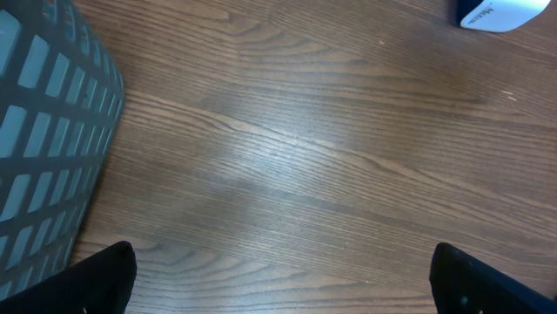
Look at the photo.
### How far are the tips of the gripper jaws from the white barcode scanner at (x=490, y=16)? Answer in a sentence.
Measured from the fingertips, the white barcode scanner at (x=490, y=16) is 44.7 centimetres away.

